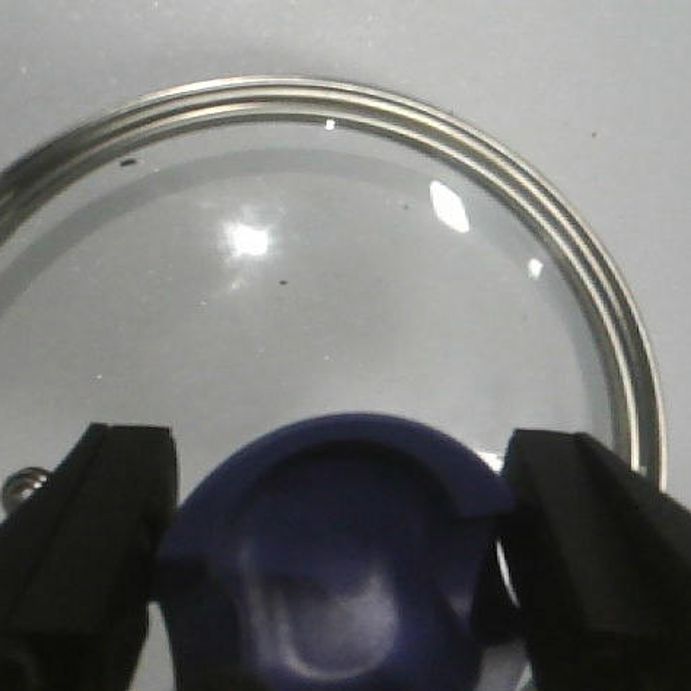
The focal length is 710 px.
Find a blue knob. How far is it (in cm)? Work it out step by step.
Pixel: (336, 570)
Opposite edges: (159, 556), (494, 556)
Span in the image = 494 - 159 = 335 px
Physical span: about 4.7 cm
Depth = focal length * physical span / span in the image = 710 * 4.7 / 335 = 10.0 cm
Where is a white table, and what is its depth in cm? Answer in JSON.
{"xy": [684, 117], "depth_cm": 18.1}
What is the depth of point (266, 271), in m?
0.167
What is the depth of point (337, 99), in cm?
16.4
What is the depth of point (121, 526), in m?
0.088
